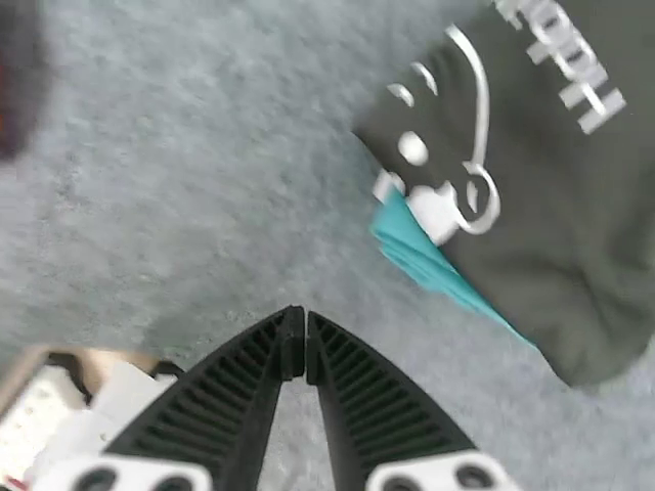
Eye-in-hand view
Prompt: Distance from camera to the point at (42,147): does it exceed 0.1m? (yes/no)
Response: yes

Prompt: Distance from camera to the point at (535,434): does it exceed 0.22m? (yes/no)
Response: yes

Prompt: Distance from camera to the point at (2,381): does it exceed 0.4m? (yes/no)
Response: no

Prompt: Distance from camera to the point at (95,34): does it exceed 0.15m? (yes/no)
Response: yes

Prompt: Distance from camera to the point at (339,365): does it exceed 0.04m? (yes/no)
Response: yes

